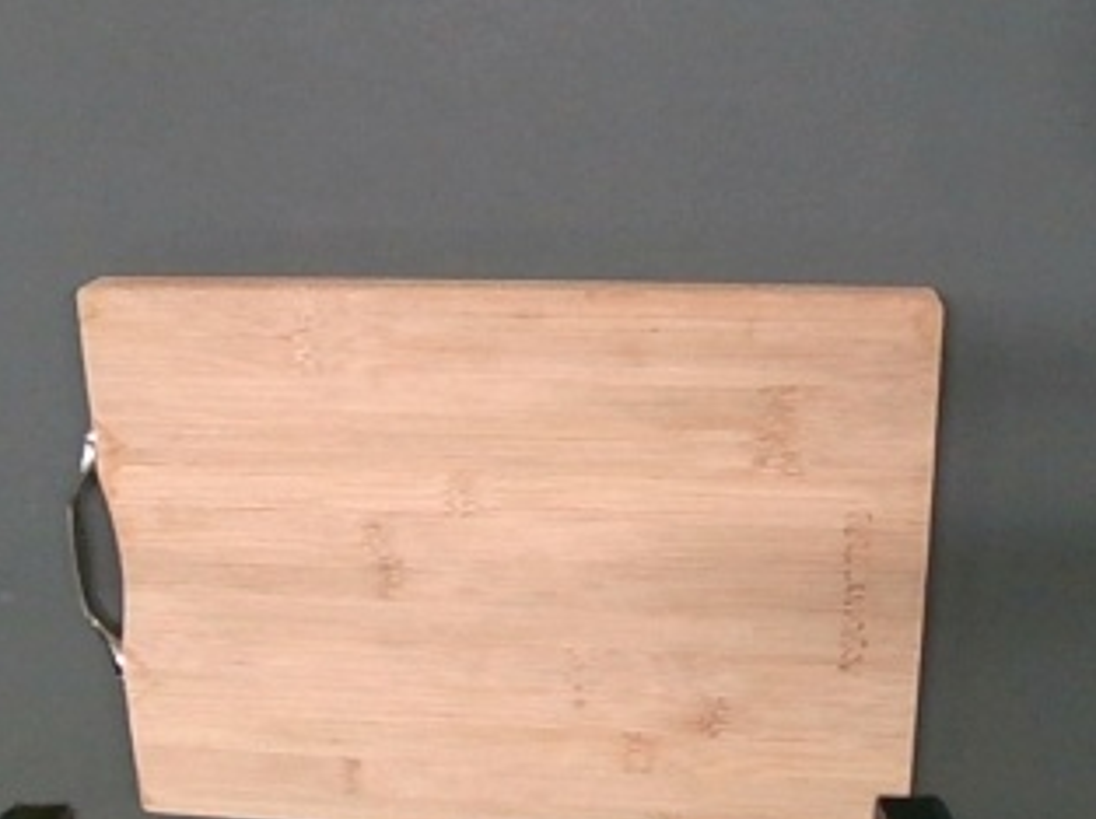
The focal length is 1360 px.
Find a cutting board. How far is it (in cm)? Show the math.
Location: (523, 561)
Opposite edges: (119, 559), (924, 573)
Apparent span = sqrt((924 - 119)^2 + (573 - 559)^2) = 805 px
True span: about 32.5 cm
Distance from the camera = focal length * true span / apparent span = 1360 * 32.5 / 805 = 54.9 cm
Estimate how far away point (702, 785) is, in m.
0.558
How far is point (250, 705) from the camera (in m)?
0.575
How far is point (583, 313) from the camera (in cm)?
50.8
